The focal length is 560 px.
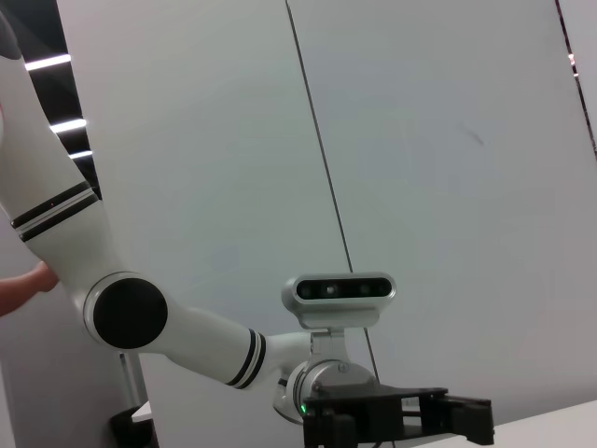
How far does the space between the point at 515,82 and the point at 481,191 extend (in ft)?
0.572

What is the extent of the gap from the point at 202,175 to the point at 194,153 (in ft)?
0.130

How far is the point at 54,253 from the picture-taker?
505 mm

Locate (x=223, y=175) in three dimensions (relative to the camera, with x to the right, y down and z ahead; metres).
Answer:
(-0.133, -0.081, 0.919)

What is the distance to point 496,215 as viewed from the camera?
863mm

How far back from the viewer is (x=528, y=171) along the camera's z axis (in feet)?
2.826

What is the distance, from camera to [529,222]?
0.857m

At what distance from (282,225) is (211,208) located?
0.120 metres

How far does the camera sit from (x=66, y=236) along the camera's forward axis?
1.653ft

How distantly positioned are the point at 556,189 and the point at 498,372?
28.9 cm

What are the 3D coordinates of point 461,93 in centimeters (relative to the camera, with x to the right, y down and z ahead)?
(24.2, -20.4, 88.0)

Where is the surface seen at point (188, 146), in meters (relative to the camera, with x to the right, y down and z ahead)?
(-0.190, -0.130, 0.928)

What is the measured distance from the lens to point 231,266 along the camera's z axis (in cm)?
91.0

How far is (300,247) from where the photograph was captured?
89.9 cm

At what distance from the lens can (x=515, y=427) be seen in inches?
28.63

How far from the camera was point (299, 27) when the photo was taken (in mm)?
912

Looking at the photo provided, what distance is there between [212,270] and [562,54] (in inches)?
25.04

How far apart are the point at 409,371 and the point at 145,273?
1.467 feet
